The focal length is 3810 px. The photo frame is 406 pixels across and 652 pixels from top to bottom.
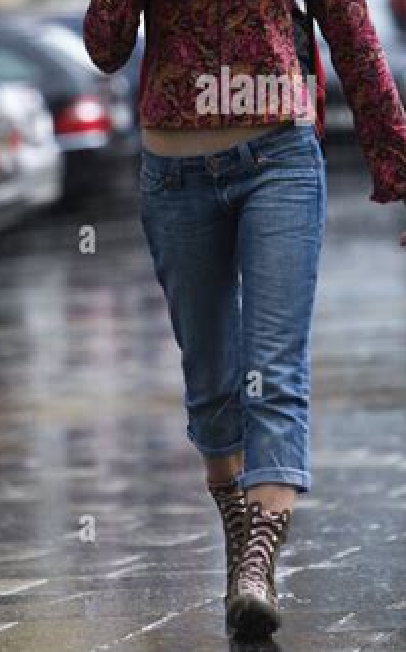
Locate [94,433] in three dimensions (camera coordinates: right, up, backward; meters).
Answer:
(-0.38, -0.38, -13.51)

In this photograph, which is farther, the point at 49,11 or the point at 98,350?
the point at 49,11

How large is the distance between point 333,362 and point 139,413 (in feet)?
5.56

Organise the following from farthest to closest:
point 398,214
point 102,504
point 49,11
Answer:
point 49,11, point 398,214, point 102,504

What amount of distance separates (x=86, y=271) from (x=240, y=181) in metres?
15.0

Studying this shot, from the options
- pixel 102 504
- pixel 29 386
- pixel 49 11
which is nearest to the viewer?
pixel 102 504

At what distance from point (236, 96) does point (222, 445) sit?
2.60 feet

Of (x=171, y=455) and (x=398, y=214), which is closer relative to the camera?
(x=171, y=455)

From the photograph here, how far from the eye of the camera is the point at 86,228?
2659 centimetres

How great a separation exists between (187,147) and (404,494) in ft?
10.6

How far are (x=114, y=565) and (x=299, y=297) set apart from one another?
1934mm

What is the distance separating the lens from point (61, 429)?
1374 cm

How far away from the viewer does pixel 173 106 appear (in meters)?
7.91

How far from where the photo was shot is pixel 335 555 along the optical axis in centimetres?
955

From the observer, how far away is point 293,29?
26.1 ft

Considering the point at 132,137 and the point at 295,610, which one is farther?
the point at 132,137

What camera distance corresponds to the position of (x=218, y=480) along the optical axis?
824cm

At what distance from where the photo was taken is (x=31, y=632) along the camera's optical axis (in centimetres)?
850

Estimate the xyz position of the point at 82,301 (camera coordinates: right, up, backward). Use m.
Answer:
(-0.65, 0.13, -20.43)

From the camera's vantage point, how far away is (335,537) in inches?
393

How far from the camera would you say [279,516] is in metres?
7.92

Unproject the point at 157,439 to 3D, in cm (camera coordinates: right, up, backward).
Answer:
(-16, -39, -1317)

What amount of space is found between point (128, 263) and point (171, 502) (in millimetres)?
12352
